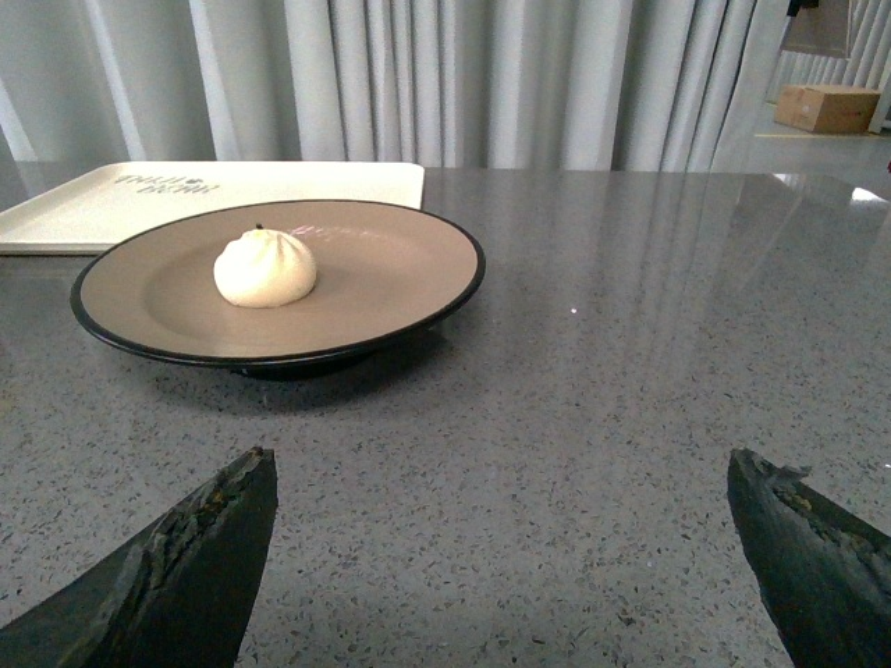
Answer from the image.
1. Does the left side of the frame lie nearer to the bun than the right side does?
Yes.
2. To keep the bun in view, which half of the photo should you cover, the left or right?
Right.
